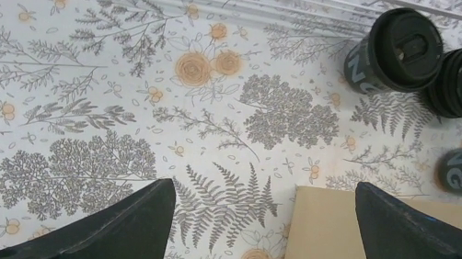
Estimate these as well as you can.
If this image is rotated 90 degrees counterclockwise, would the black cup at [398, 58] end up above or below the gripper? above
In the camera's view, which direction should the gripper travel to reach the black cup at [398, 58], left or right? right
